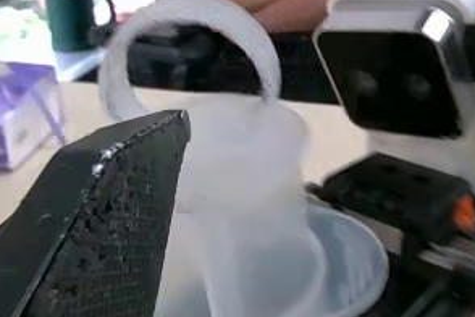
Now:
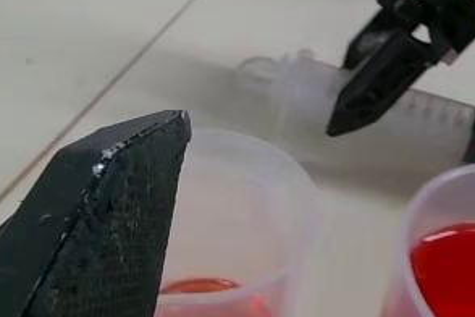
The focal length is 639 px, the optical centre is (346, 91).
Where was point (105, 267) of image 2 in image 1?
on the gripper
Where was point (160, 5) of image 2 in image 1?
hidden
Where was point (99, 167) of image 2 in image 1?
on the gripper
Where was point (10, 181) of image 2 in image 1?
out of view
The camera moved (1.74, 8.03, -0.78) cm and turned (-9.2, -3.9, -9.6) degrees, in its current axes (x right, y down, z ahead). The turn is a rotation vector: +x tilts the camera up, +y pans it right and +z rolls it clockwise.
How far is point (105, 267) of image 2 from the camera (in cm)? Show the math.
Match in image 1: it moves with the camera, so can't triangulate
Depth ≈ 7.1 cm
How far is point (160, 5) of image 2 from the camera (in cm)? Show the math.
Match in image 1: hidden, so can't triangulate
Depth ≈ 49.4 cm
